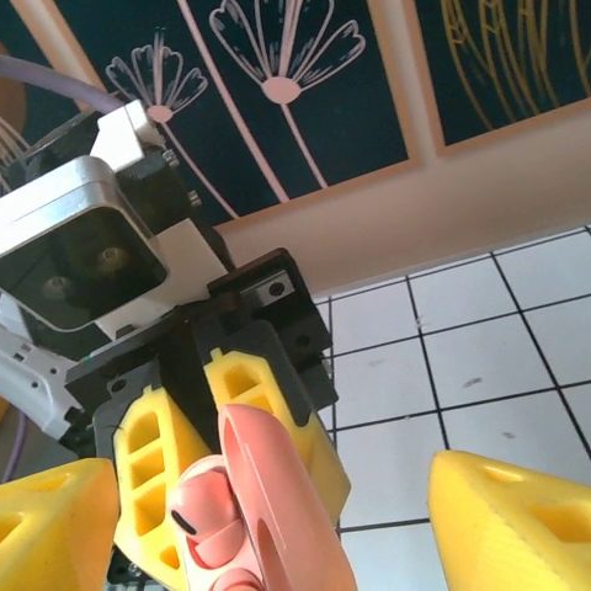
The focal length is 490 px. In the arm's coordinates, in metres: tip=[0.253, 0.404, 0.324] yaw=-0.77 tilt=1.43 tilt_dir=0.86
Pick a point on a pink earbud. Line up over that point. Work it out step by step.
Pink earbud: pixel (203, 510)
Going straight down, the gripper lands at: (279, 494)
Offset right in the picture: about -0.023 m
Offset up in the picture: about 0.008 m, after correcting for the viewing angle (in raw pixels, the point is below the landing spot)
Picture right, in the arm's axes = (cos(yaw), sin(yaw)) = (cos(-0.77), sin(-0.77)) = (0.718, -0.696)
Picture up, in the arm's axes = (-sin(yaw), cos(yaw)) = (0.696, 0.718)
Move = offset right * picture right + offset up * picture up = -0.023 * (0.718, -0.696) + 0.008 * (0.696, 0.718) = (-0.011, 0.022) m
Goal = tip + move = (0.253, 0.404) + (-0.011, 0.022) = (0.242, 0.426) m
Distance to move = sqrt((-0.011)^2 + 0.022^2) = 0.025 m
Lined up before moving (within 0.02 m)? 0.025 >= 0.02, so no
